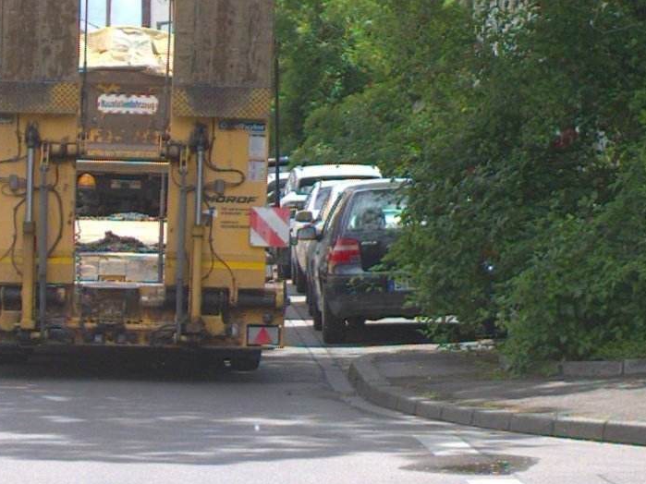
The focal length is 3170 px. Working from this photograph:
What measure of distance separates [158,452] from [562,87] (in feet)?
18.9

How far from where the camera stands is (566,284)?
854 inches

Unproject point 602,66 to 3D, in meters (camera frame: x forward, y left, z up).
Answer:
(22.66, -1.99, 1.25)

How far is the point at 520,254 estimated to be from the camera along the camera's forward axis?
23.1 meters

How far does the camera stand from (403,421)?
2046 cm

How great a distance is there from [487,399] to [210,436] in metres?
2.51

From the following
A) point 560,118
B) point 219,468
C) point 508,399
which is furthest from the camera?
point 560,118

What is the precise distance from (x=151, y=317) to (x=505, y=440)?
4.57m

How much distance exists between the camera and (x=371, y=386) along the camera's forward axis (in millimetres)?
24027

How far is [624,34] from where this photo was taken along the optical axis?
74.0 feet

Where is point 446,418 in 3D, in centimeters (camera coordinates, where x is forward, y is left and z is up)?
(1981, -77, -109)

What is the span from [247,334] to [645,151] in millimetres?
3323

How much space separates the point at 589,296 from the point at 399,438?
10.1ft

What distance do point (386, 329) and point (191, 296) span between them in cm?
652

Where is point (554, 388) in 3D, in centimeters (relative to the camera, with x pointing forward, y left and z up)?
(2147, -155, -98)

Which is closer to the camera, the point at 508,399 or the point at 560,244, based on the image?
the point at 508,399

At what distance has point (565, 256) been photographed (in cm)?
2263

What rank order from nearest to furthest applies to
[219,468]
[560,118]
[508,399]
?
[219,468], [508,399], [560,118]

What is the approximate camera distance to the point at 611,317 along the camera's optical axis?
70.3ft

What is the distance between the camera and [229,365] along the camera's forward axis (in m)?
24.0

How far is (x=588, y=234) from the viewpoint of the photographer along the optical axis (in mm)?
22230

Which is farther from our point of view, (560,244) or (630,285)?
(560,244)
